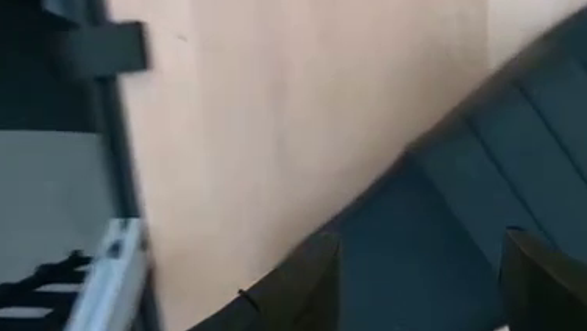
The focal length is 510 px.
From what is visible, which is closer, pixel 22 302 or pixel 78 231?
pixel 22 302

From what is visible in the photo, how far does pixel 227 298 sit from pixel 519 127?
201 mm

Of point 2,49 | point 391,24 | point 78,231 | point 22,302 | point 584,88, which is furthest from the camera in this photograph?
point 78,231

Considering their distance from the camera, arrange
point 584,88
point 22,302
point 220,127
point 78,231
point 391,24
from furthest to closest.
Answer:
point 78,231 > point 22,302 > point 220,127 > point 391,24 > point 584,88

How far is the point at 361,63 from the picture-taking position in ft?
0.785

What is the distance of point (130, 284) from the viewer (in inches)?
11.59

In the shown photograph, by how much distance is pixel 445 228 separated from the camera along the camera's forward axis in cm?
19.0

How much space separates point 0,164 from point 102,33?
114.4 cm

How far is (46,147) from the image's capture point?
1.213 meters

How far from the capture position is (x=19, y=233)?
4.292ft

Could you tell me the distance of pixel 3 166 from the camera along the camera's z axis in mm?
1271

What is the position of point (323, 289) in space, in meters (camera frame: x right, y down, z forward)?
(0.005, 0.020, 0.083)

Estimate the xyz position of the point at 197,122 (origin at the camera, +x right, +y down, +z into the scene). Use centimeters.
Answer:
(-5.0, -2.3, 28.0)

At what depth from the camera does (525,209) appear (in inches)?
6.48

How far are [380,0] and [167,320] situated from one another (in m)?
0.226

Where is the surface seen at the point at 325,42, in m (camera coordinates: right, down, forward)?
(0.016, -0.059, 0.243)

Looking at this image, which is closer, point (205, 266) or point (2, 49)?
point (205, 266)

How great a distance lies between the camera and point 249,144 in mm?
272

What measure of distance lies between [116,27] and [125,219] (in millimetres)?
106

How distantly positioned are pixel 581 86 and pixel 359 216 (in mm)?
100

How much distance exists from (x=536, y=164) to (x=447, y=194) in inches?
1.30

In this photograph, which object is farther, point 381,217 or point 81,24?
point 81,24

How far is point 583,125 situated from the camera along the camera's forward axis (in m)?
0.156
